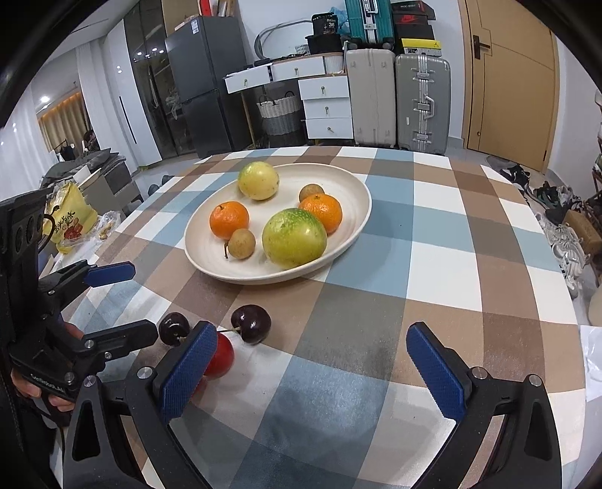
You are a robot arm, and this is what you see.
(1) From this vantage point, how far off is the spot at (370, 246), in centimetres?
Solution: 22.0 cm
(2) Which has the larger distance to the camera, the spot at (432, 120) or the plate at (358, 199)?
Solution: The spot at (432, 120)
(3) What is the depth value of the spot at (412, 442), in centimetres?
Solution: 9.9 cm
